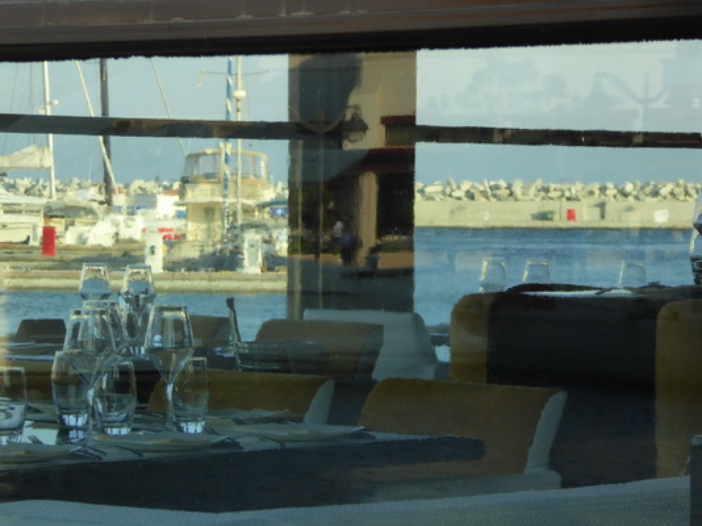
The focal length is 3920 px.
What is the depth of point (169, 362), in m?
7.151
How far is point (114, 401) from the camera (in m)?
7.048
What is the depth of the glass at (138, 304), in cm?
1044.5
